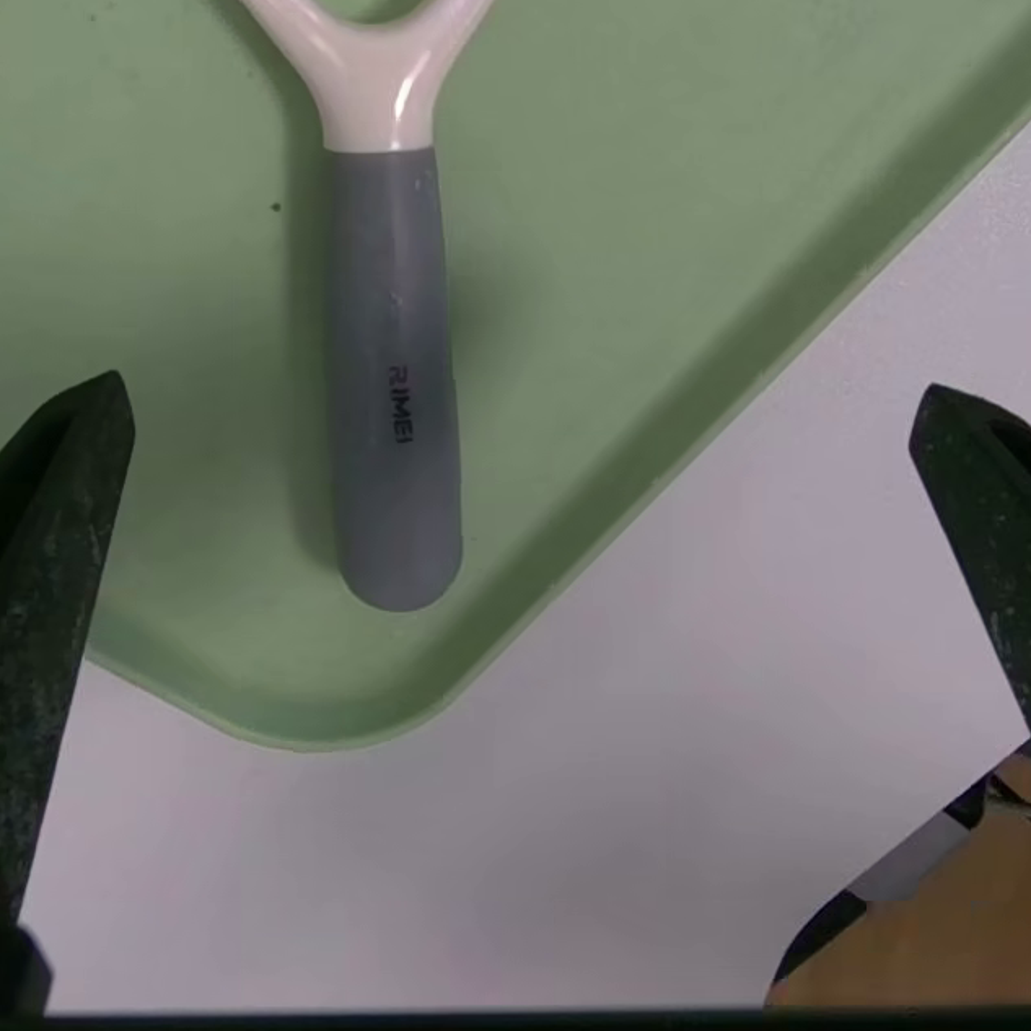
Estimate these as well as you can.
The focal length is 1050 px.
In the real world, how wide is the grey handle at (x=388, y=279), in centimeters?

2.0 centimeters

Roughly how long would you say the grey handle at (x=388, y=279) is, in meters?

0.080 meters

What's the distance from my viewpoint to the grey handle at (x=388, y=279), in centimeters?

16.4 centimeters

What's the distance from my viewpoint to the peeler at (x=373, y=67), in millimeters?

154 millimeters

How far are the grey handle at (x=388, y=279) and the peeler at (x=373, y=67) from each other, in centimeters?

3.1 centimeters

